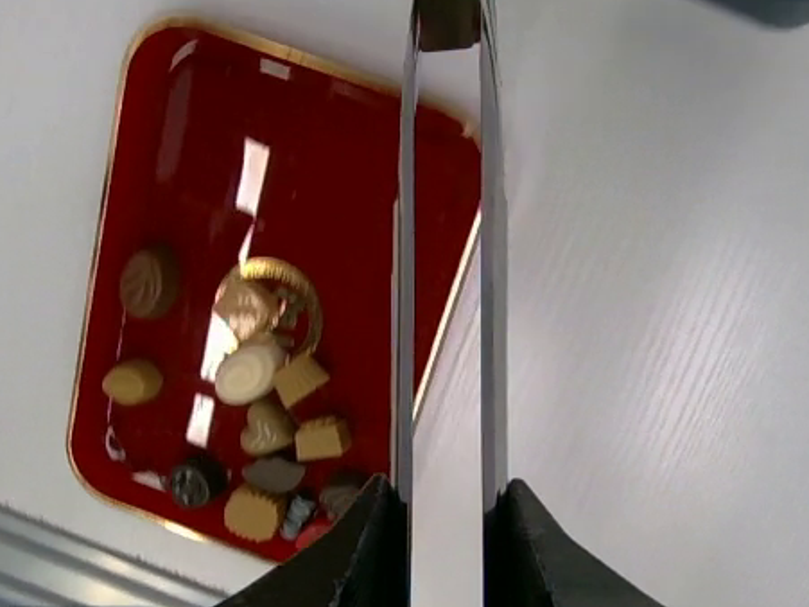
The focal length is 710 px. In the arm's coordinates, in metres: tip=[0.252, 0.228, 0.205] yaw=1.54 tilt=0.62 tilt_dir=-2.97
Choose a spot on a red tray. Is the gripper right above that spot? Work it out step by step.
Red tray: pixel (217, 99)
Where the gripper would land: (513, 333)
Offset right in the picture ≈ -0.135 m
Offset up in the picture ≈ 0.103 m
Picture right, in the arm's axes = (cos(yaw), sin(yaw)) = (cos(1.54), sin(1.54)) = (0.031, 1.000)
Picture up, in the arm's axes = (-sin(yaw), cos(yaw)) = (-1.000, 0.031)
Move = offset right × picture right + offset up × picture up = -0.135 × (0.031, 1.000) + 0.103 × (-1.000, 0.031) = (-0.107, -0.132) m
New position = tip + move = (0.252, 0.228) + (-0.107, -0.132) = (0.145, 0.096) m
Length of the move = √((-0.107)² + (-0.132)²) = 0.170 m
Lined up (within 0.02 m)? 0.170 ≥ 0.02, so no
